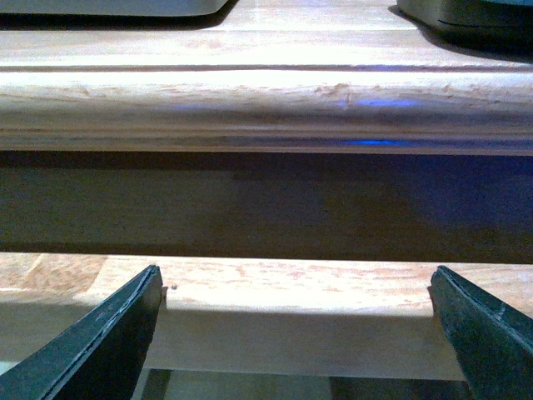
(1) I'd like the distance from the camera to the pull-out drawer seen at [291, 308].
Solution: ~10.2 centimetres
(2) How much should the hand move in the plane perpendicular to the gripper's axis to point right at the pull-out drawer seen at [291, 308]?
Solution: left 0.0 centimetres, then down 0.9 centimetres
